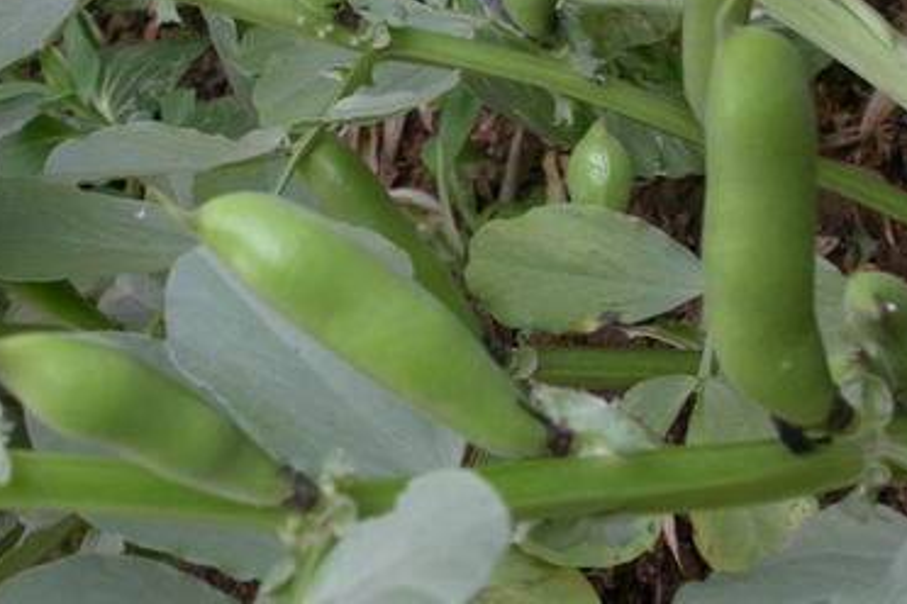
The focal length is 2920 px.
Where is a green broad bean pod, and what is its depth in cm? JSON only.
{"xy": [766, 232], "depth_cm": 58.3}
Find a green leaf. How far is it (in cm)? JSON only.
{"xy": [291, 383], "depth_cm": 66.5}
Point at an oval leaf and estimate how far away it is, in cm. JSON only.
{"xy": [59, 232], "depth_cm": 76.2}
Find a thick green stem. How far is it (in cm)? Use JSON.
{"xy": [440, 54], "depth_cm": 79.2}
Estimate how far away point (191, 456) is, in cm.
58.2
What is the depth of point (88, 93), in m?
1.045
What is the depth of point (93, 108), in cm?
104.7
